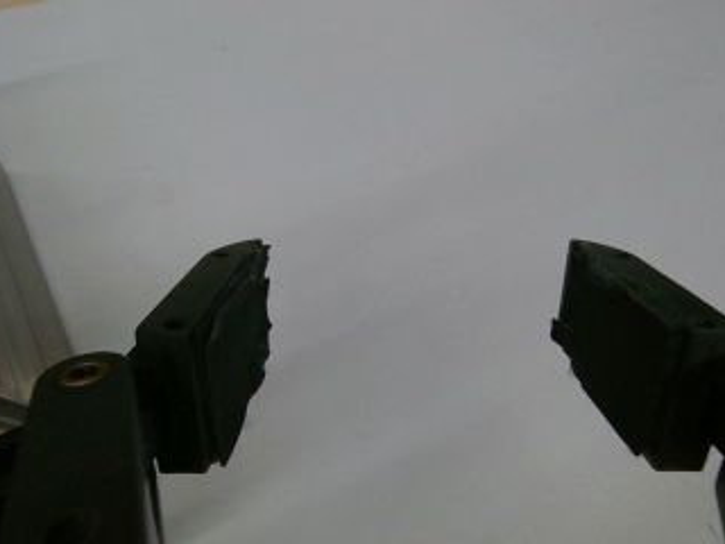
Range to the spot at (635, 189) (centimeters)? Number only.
26.3
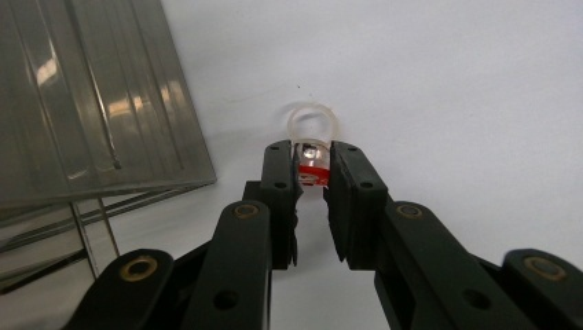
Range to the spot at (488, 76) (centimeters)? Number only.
12.3
